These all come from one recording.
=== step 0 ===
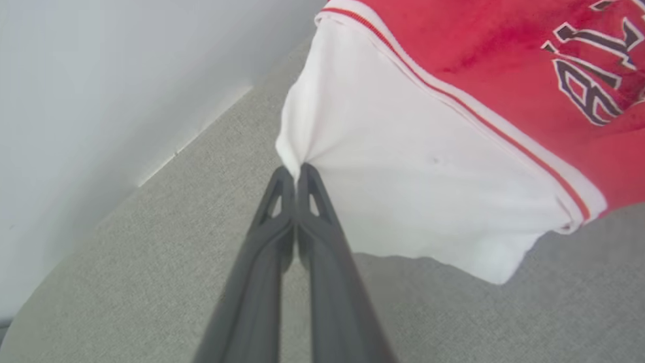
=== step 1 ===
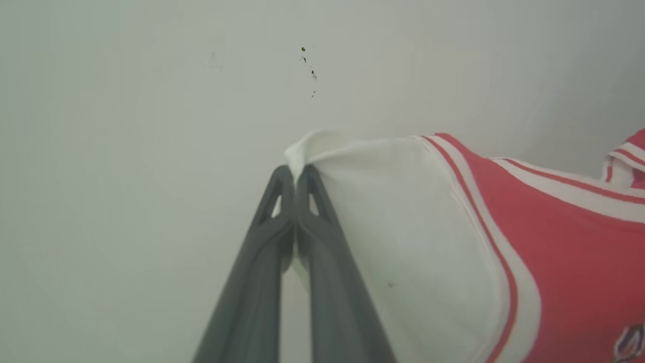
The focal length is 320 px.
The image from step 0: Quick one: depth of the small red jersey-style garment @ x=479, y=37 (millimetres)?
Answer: 191 mm, roughly.
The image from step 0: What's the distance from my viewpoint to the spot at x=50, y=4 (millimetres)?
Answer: 275 mm, roughly.
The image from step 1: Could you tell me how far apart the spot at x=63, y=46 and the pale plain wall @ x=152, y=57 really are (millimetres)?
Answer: 78 mm or so.
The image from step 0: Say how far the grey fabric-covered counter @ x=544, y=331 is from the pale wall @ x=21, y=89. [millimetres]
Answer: My estimate is 518 mm.
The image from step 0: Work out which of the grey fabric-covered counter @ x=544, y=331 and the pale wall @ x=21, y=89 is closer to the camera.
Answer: Closer: the grey fabric-covered counter
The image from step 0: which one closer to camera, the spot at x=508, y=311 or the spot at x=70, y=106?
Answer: Looks like the spot at x=508, y=311.
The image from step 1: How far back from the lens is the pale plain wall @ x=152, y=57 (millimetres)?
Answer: About 297 mm from the camera.
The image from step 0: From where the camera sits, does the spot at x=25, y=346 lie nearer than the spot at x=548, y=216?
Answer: no
